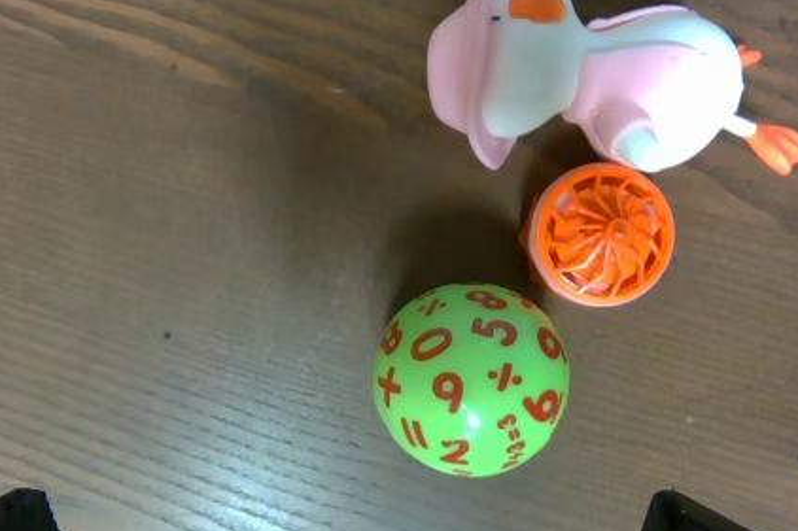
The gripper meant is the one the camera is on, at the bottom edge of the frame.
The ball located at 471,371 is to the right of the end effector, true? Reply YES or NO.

YES

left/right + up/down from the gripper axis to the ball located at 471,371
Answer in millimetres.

right: 41 mm; down: 25 mm

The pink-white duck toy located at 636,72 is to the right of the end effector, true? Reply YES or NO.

YES

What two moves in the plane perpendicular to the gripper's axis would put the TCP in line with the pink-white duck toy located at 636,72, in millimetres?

right: 97 mm; up: 54 mm

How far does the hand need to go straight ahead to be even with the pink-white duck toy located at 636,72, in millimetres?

138 mm

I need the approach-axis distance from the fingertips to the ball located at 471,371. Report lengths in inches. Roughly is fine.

3 in

